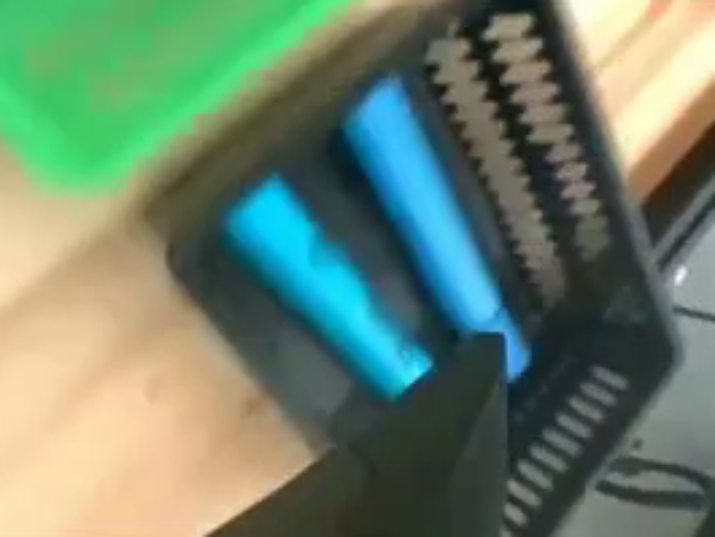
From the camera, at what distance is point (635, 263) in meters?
0.262

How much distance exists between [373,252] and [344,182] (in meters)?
0.024

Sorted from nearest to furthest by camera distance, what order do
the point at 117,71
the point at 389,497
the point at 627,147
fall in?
the point at 389,497, the point at 117,71, the point at 627,147

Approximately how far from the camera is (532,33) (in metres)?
0.219

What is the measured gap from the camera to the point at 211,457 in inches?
9.79

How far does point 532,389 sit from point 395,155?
0.110 meters

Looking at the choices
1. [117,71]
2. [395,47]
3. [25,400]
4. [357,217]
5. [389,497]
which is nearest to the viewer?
[389,497]

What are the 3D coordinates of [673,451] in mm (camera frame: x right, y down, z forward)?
(734, 431, 1974)

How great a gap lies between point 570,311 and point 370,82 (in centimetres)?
14.2

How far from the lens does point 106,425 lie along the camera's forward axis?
0.229m

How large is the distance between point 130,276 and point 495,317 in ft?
0.375

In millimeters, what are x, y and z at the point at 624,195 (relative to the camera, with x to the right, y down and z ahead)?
(78, -21, 246)

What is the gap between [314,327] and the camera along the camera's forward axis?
0.817ft

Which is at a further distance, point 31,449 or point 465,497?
point 31,449

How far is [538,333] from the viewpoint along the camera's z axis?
306 millimetres

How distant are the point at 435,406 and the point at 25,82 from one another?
126 mm

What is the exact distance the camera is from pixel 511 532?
26.5 centimetres

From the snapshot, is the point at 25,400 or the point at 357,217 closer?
the point at 25,400

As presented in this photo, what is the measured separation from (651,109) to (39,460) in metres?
0.241

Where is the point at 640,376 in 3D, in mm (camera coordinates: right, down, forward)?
(94, 36, 283)

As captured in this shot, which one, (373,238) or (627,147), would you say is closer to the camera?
(373,238)

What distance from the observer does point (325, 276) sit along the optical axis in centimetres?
23.8

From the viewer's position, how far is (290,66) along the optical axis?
9.03 inches
